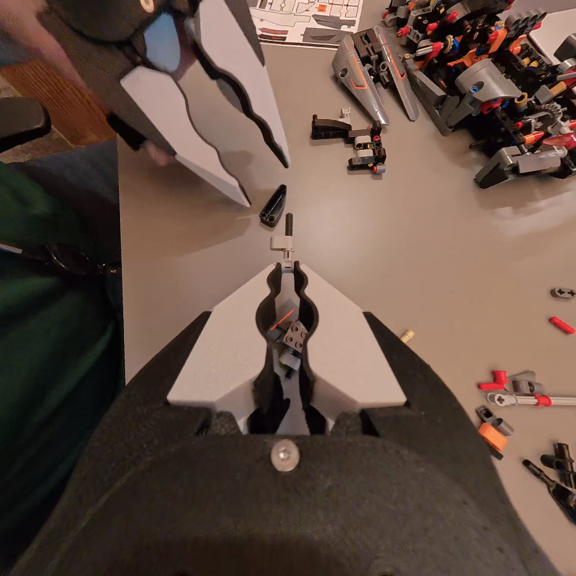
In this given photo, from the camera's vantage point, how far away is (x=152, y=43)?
5.37 inches

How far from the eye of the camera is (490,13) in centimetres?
22.9

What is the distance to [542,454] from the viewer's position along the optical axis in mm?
158

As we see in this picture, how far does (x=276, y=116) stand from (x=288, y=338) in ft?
0.518

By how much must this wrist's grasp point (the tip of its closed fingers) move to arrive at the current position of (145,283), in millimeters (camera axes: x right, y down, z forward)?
(-120, 11, 50)

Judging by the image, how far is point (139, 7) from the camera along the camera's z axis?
0.117 meters

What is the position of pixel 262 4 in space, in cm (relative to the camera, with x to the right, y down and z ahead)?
(-3.2, -35.2, 30.1)

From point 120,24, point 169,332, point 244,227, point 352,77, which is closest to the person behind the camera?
point 120,24

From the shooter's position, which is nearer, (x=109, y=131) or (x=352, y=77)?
(x=352, y=77)

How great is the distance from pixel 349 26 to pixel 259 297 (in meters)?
0.371

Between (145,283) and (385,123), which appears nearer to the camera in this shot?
(145,283)

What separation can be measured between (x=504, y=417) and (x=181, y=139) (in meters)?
0.282

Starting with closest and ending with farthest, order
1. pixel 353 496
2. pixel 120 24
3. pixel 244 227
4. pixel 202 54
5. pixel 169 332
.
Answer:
pixel 353 496 → pixel 120 24 → pixel 202 54 → pixel 169 332 → pixel 244 227

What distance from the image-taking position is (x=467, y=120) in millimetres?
234

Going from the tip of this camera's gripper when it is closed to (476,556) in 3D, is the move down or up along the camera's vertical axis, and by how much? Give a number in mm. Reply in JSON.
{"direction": "down", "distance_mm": 57}

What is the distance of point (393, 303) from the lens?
0.191m

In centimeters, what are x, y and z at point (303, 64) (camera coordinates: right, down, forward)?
(1.8, -25.0, 27.1)

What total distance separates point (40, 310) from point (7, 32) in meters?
0.160

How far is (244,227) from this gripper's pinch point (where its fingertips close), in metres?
0.084

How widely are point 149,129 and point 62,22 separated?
0.158 ft

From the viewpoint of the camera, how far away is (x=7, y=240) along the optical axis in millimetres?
163

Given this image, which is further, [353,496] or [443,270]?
[443,270]

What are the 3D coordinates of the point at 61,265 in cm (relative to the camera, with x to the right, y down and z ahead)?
(-17.1, -1.7, 18.2)

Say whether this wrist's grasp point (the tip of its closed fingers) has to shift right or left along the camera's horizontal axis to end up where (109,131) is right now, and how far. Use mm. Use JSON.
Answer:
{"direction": "left", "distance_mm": 437}

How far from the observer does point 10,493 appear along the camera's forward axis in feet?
0.525

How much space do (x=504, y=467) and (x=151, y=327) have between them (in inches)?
10.44

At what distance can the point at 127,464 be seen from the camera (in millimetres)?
51
